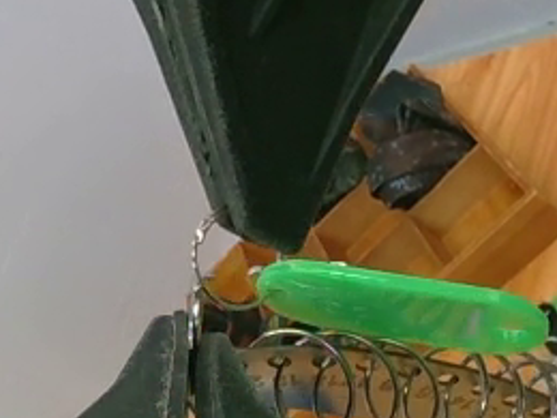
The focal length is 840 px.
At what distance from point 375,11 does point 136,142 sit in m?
0.80

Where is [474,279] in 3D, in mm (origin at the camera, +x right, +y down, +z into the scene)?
(149, 55, 660)

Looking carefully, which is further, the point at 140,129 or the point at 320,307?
the point at 140,129

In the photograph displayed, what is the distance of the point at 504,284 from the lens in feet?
2.19

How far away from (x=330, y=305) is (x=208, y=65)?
0.157 feet

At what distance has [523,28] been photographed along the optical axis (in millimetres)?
888

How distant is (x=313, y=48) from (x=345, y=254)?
67.5cm

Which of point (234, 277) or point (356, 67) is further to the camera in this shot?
point (234, 277)

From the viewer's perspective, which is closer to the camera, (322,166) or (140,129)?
(322,166)

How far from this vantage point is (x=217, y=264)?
0.99 m

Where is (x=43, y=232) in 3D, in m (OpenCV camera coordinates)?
(-0.247, 0.025, 0.861)

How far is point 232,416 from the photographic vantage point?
0.10 m

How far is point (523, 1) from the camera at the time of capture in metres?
0.85

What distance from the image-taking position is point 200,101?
14.2cm

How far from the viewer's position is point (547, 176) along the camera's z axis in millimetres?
699

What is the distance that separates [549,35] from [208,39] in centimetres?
71.5

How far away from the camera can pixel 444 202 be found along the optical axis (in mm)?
720
